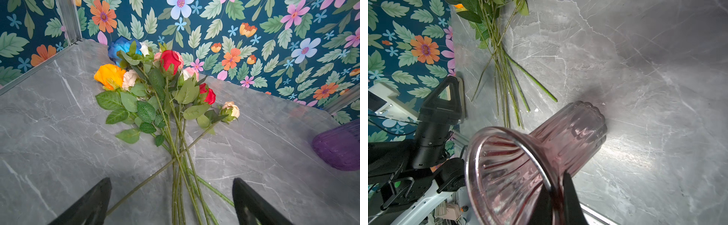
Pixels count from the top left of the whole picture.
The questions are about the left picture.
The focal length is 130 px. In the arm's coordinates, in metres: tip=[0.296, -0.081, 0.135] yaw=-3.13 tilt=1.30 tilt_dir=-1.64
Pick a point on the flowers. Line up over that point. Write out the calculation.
Flowers: pixel (156, 83)
Spot straight below the gripper: (149, 218)
Gap right in the picture ≈ -0.026 m (as if seen from straight overhead; perspective puts the point's pixel right of the landing spot)
Gap up in the picture ≈ 0.207 m
Picture right, in the arm's axes = (cos(yaw), sin(yaw)) = (cos(-3.13), sin(-3.13)) = (-1.000, -0.012)
Picture up, in the arm's axes = (-sin(yaw), cos(yaw)) = (0.012, -1.000)
Move = gap right × picture right + gap up × picture up = -0.026 × (-1.000, -0.012) + 0.207 × (0.012, -1.000) = (0.028, -0.207) m
New position = tip + move = (0.296, -0.081) + (0.028, -0.207) = (0.324, -0.288) m
Distance to move = √(0.028² + (-0.207)²) = 0.209 m
Lined up already (within 0.02 m)? 0.209 ≥ 0.02, so no
